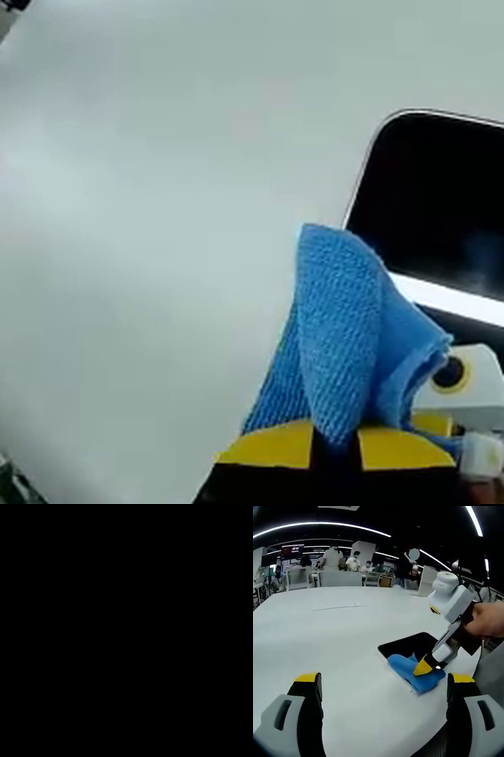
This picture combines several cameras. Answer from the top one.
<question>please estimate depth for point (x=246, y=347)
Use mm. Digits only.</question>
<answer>161</answer>
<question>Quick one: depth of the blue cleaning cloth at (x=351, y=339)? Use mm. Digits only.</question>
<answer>107</answer>
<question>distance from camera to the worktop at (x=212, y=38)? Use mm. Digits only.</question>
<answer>233</answer>
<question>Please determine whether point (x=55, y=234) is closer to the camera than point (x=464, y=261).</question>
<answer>No.</answer>
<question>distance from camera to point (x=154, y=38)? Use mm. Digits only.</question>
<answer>265</answer>
